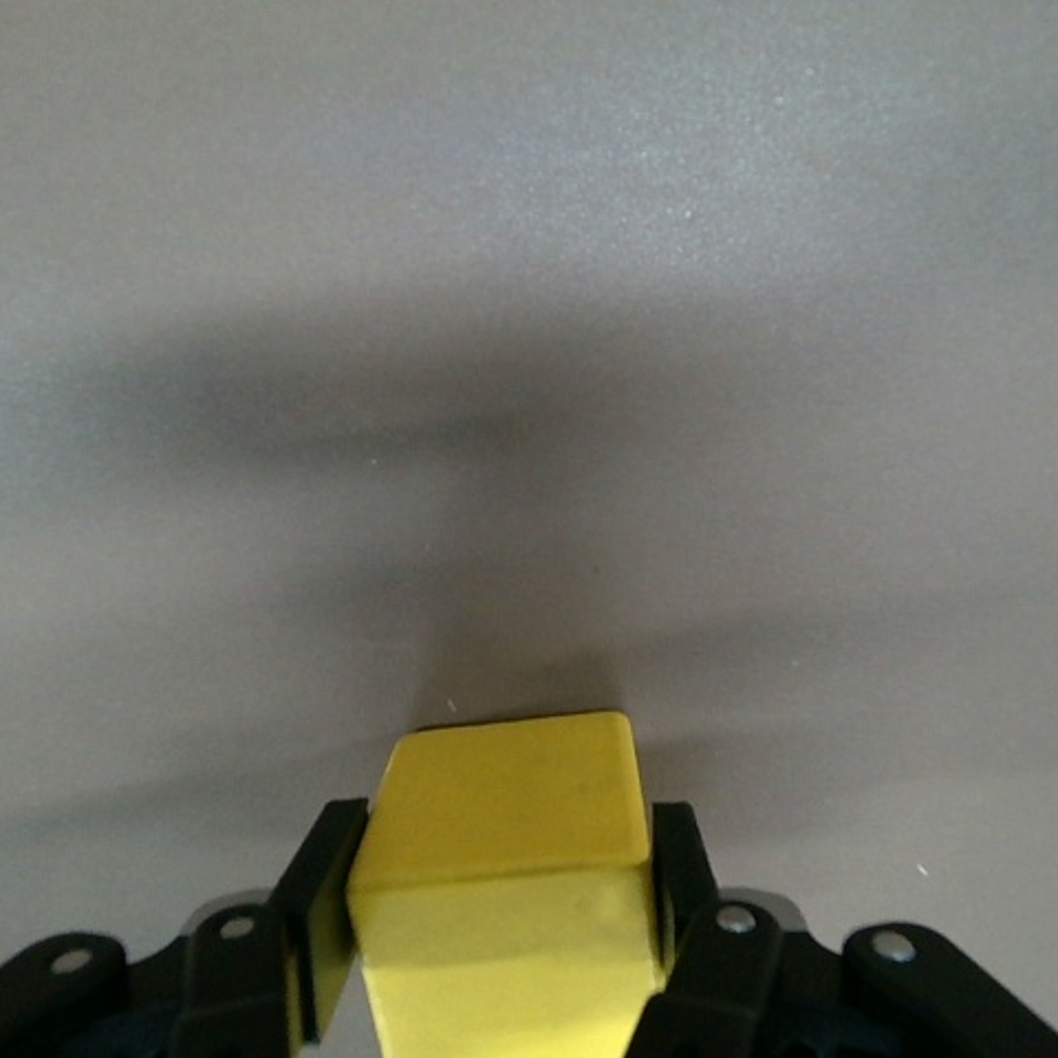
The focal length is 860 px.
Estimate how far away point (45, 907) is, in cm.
19.1
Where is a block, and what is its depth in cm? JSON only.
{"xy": [508, 871], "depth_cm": 13.7}
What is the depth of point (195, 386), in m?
0.158
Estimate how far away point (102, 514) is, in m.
0.165
